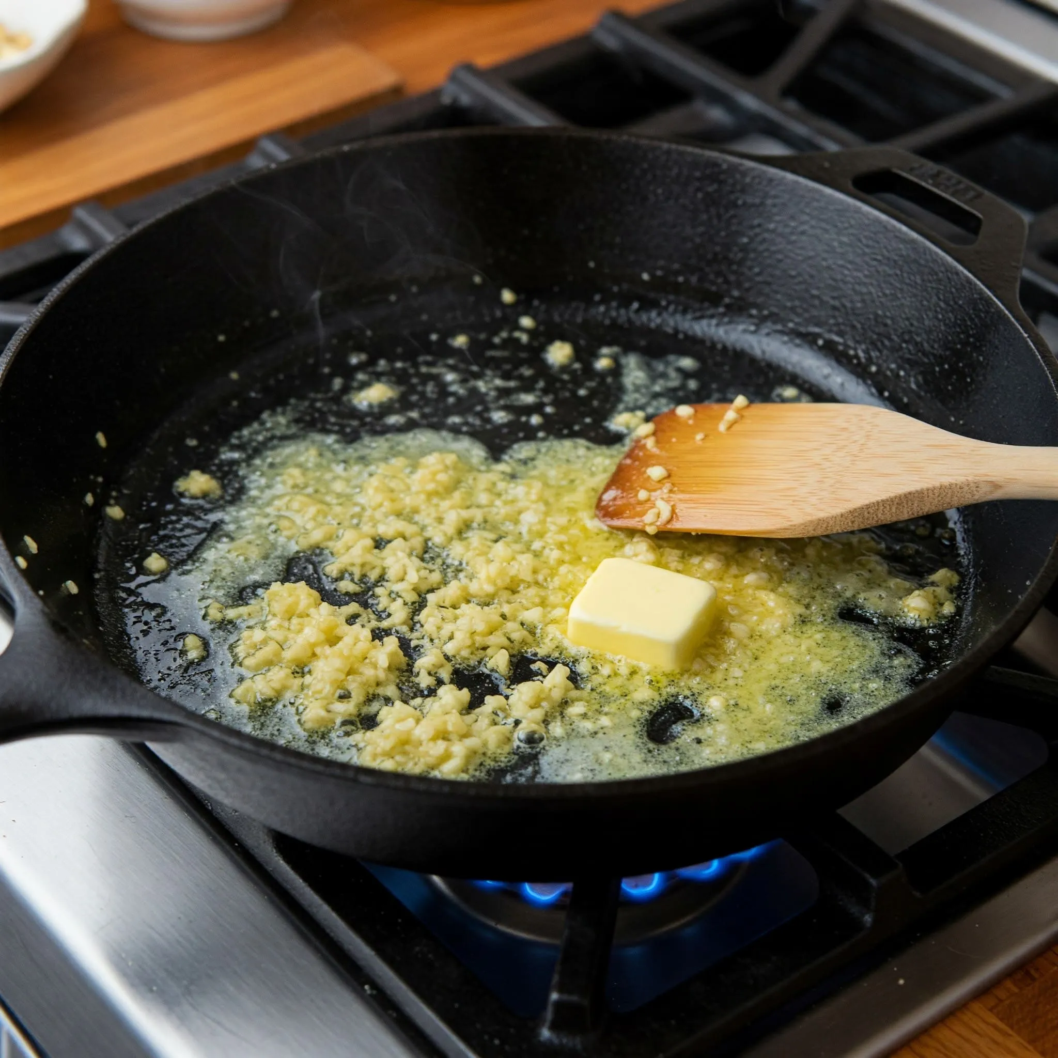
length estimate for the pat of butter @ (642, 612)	4 cm
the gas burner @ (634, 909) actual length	8 cm
